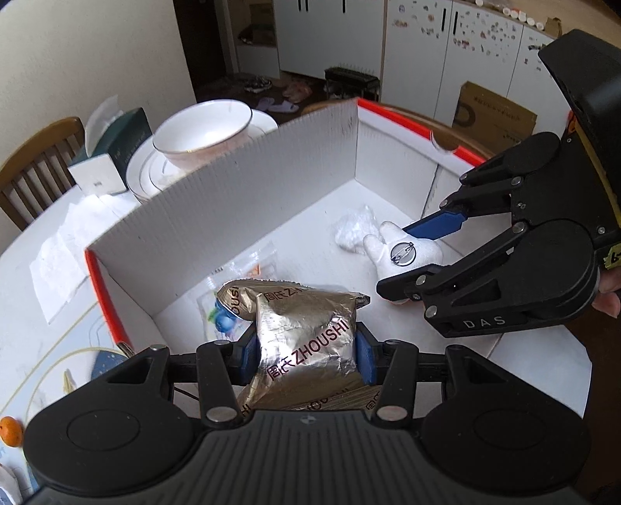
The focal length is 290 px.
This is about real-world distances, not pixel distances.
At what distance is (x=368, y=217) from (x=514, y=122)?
4.791 feet

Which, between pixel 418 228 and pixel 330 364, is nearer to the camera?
pixel 330 364

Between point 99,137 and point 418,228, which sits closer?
point 418,228

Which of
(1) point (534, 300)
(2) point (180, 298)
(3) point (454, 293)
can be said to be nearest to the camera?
(1) point (534, 300)

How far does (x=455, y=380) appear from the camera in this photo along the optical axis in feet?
0.224

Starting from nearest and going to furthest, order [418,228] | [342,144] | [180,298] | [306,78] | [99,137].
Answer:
[418,228]
[180,298]
[342,144]
[99,137]
[306,78]

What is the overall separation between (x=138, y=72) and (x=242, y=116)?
94.7cm

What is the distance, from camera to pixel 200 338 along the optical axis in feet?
0.765

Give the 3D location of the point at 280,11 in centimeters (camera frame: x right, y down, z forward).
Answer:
(-21.4, -194.8, 166.8)

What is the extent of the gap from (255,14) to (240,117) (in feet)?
8.308

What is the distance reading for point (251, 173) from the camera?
0.233 meters

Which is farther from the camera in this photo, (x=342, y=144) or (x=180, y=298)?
(x=342, y=144)

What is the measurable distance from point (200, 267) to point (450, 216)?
0.212 meters

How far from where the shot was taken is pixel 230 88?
232.5 centimetres

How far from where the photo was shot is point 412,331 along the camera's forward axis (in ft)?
0.752

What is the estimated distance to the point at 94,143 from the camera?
12.17 inches

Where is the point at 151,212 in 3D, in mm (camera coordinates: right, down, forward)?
(-113, -34, 186)

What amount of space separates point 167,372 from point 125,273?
147mm

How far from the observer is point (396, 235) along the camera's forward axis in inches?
7.98

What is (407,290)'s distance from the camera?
165mm

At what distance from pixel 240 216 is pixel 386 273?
13.8 cm

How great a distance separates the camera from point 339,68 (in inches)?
67.95

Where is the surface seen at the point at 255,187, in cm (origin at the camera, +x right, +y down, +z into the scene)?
(-4.6, -6.2, 24.6)
